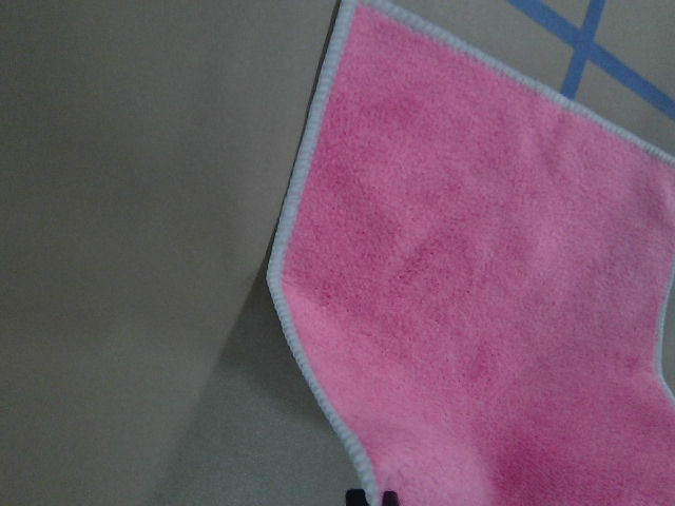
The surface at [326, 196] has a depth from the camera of 8.4 inches.
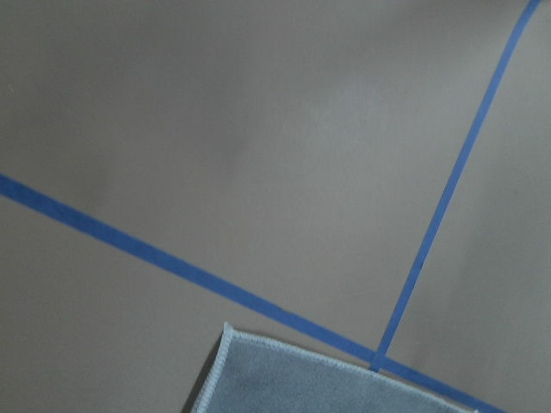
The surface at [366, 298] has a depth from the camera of 12.4 inches.
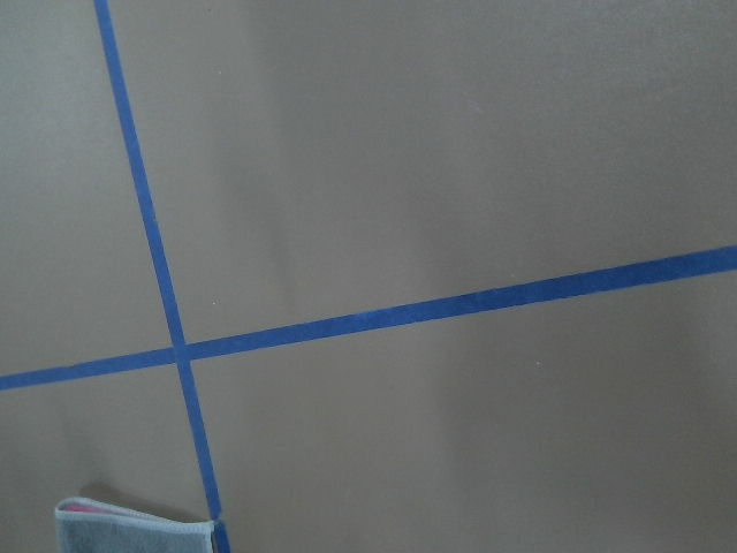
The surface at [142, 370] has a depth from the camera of 13.3 inches.
